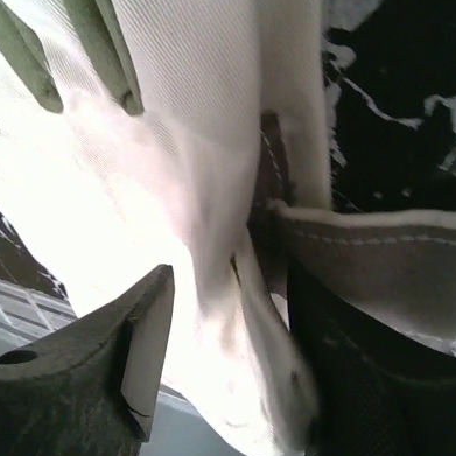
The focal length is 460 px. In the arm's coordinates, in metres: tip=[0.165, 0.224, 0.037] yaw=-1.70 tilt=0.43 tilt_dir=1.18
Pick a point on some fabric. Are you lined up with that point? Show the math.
Fabric: at (16, 41)
Going straight down, the gripper lands at: (231, 275)
Error right in the picture: about -0.063 m
Error up in the picture: about 0.066 m
Picture right, in the arm's axes = (cos(yaw), sin(yaw)) = (cos(-1.70), sin(-1.70)) = (-0.129, -0.992)
Picture up, in the arm's axes = (-sin(yaw), cos(yaw)) = (0.992, -0.129)
Move = error right * picture right + error up * picture up = -0.063 * (-0.129, -0.992) + 0.066 * (0.992, -0.129) = (0.074, 0.054) m
Target = tip + move = (0.165, 0.224) + (0.074, 0.054) = (0.239, 0.278) m
Distance to move = sqrt(0.074^2 + 0.054^2) = 0.092 m
Lined up (within 0.02 m)? 0.092 >= 0.02, so no
